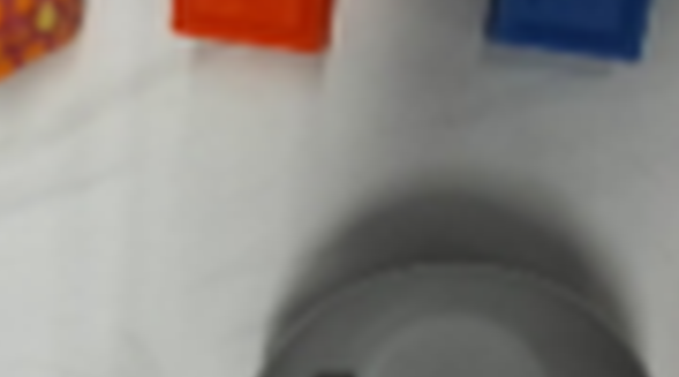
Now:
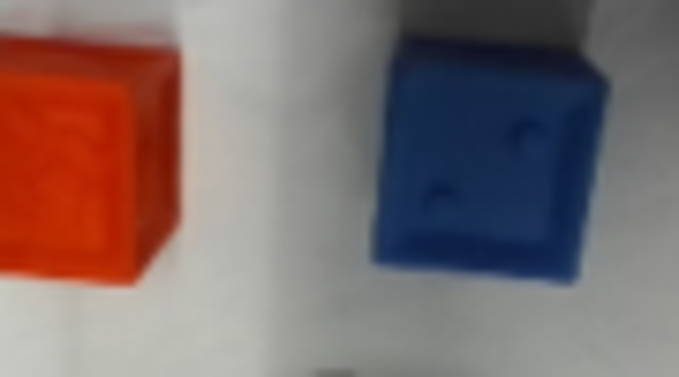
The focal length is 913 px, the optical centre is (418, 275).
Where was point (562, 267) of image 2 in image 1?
[629, 49]
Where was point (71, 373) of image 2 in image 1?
[233, 166]
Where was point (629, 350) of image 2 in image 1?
[667, 160]
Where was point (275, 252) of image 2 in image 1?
[400, 70]
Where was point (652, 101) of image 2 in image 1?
out of view
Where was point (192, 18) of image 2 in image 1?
out of view
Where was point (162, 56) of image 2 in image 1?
out of view
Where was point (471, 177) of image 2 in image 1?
out of view
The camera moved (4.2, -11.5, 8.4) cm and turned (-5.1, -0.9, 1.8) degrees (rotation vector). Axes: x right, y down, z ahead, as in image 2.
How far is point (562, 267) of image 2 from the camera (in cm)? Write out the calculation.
Match in image 1: (629, 49)
Lens distortion: small
With the camera's turn undone = (629, 49) rotated by (5.1, 0.9, -1.8) degrees = (641, -47)
Disparity in y = -47 - 267 = -314 px
Pixels from centre = -47 - 275 = -322 px
Depth = (focal length * move down - pixels from centre * move ahead) / disparity = (913 * (-11.5) - (-322) * 8.4) / (-314) = (-10499.5 - (-2704.8)) / (-314) = -7794.7 / (-314) = 24.8 cm
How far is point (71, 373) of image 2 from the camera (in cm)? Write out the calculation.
Match in image 1: (233, 166)
Lens distortion: small
With the camera's turn undone = (233, 166) rotated by (5.1, 0.9, -1.8) degrees = (241, 89)
Disparity in y = 89 - 373 = -284 px
Pixels from centre = 89 - 275 = -186 px
Depth = (focal length * move down - pixels from centre * move ahead) / disparity = (913 * (-11.5) - (-186) * 8.4) / (-284) = (-10499.5 - (-1562.4)) / (-284) = -8937.1 / (-284) = 31.5 cm
